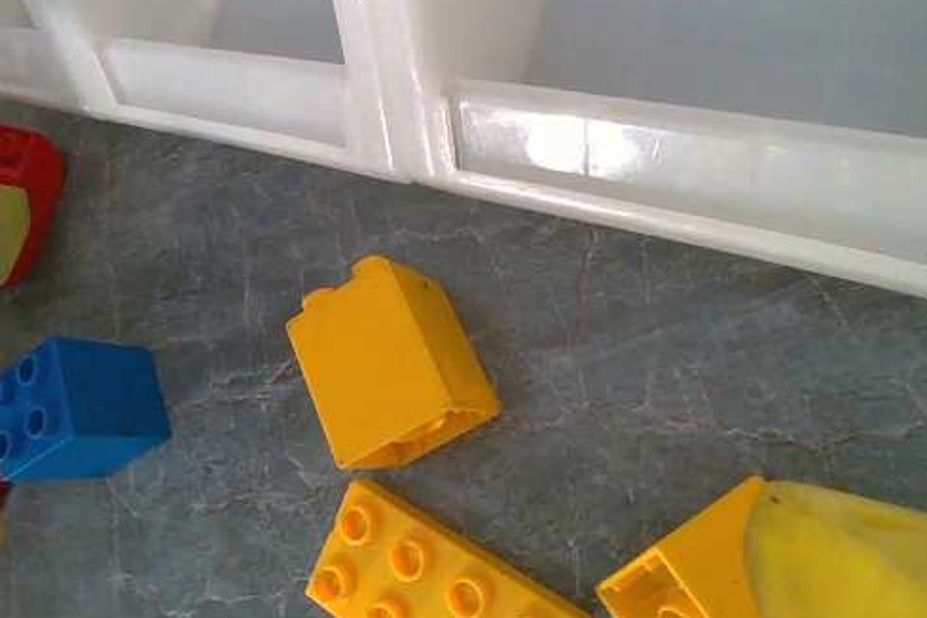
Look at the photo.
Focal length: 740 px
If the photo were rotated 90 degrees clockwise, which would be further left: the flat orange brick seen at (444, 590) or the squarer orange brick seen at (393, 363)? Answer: the flat orange brick
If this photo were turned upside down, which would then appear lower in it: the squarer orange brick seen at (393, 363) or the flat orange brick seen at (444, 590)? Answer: the squarer orange brick
